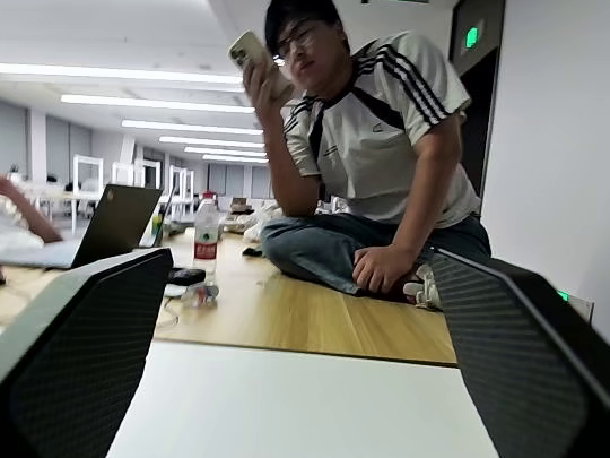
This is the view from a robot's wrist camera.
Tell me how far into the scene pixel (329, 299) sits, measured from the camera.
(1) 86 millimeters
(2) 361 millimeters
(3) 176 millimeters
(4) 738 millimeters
4

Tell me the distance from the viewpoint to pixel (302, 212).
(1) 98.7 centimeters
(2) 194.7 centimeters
1

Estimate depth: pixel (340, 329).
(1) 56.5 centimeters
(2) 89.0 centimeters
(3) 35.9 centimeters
1

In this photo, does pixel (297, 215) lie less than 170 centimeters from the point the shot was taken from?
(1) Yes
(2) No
1

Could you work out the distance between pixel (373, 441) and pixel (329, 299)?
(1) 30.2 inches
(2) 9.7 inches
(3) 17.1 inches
3

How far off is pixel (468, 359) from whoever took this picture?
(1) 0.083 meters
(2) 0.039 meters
1

